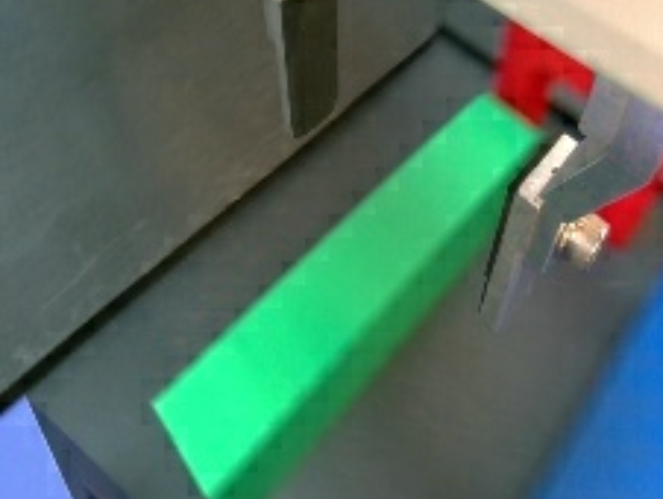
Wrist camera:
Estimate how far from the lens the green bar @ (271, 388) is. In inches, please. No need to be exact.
~7 in
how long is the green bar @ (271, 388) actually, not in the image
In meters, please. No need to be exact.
~0.20 m
